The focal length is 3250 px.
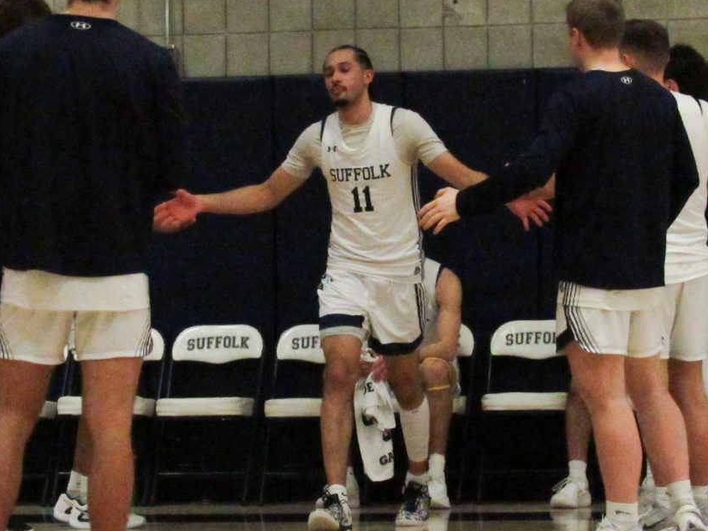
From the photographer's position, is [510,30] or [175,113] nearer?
[175,113]

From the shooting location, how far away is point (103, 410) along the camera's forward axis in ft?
26.7

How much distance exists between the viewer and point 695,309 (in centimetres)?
1163

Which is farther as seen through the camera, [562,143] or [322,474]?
[322,474]

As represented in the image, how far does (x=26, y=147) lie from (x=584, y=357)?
280 cm

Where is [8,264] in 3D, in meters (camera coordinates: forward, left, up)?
(8.15, 0.87, 0.00)

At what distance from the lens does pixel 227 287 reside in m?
17.0

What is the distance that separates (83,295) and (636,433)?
275cm

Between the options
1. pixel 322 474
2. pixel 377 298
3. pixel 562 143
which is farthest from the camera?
pixel 322 474

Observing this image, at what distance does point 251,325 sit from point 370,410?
2.25m

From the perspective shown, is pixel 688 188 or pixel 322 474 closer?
pixel 688 188

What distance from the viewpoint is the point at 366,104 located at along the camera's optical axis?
14.0 m

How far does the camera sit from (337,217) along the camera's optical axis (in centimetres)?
1393

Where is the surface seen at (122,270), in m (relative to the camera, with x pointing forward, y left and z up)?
(8.11, 0.58, -0.01)

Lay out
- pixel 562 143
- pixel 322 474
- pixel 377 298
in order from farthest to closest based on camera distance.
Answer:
pixel 322 474, pixel 377 298, pixel 562 143

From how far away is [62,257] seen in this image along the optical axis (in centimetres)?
803

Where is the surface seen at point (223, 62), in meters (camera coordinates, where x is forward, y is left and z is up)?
(17.36, 0.69, 1.08)

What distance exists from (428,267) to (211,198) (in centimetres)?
262

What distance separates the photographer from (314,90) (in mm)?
16767

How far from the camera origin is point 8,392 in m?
8.29

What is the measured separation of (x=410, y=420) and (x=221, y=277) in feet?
9.46

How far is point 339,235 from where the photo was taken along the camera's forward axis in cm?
1388

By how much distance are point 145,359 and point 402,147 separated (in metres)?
3.33
